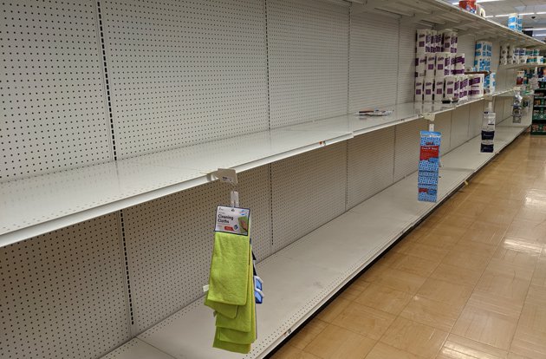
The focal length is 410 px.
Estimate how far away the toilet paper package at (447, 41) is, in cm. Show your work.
Endpoints: (448, 30), (446, 51)
Physical span ≈ 24.4 cm
Apparent span = √((448 - 446)² + (51 - 30)²) = 21 px
Distance = focal length × physical span / apparent span = 410 × 24.4 / 21 = 476.4 cm
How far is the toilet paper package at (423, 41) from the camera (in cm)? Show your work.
Endpoints: (423, 28), (421, 54)
Physical span ≈ 27.5 cm
Apparent span = √((423 - 421)² + (54 - 28)²) = 26 px
Distance = focal length × physical span / apparent span = 410 × 27.5 / 26 = 433.7 cm
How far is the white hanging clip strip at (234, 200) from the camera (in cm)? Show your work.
Endpoints: (234, 190), (234, 207)
Physical span ≈ 6.0 cm
Apparent span = 207 - 190 = 17 px
Distance = focal length × physical span / apparent span = 410 × 6.0 / 17 = 144.7 cm
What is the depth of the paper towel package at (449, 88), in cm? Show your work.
Endpoints: (450, 75), (449, 100)
Physical span ≈ 26.1 cm
Apparent span = √((450 - 449)² + (100 - 75)²) = 25 px
Distance = focal length × physical span / apparent span = 410 × 26.1 / 25 = 428.0 cm
